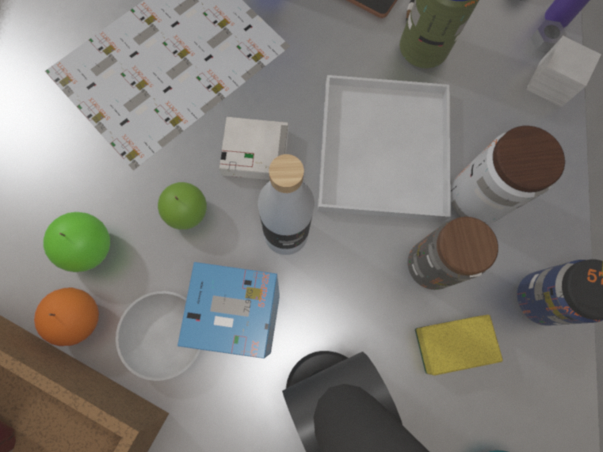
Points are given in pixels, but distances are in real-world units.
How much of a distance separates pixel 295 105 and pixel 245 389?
39.6 centimetres

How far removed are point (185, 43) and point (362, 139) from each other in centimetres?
30.3

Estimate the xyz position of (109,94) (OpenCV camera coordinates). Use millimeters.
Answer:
(-278, -191, 657)

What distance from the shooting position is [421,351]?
0.58m

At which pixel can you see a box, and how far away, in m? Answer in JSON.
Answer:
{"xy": [230, 310], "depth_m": 0.392}

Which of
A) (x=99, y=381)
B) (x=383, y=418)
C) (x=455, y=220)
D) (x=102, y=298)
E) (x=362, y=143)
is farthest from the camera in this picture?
(x=362, y=143)

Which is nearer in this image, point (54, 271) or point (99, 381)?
point (99, 381)

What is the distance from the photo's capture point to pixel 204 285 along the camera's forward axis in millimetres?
397

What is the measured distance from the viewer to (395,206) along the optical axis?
2.055ft

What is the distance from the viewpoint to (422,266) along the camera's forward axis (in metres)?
0.55

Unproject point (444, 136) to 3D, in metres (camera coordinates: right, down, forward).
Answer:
(0.203, -0.126, 0.645)

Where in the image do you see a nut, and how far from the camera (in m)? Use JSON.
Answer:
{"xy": [551, 31], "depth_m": 0.699}

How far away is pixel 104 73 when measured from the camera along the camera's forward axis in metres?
0.67

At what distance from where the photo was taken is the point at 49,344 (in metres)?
0.56

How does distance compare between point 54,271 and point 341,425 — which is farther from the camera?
point 54,271

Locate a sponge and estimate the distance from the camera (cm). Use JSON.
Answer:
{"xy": [458, 345], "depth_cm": 55.4}

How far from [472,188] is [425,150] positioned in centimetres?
11.4

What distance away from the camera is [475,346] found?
0.56m

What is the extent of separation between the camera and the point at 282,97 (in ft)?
2.18
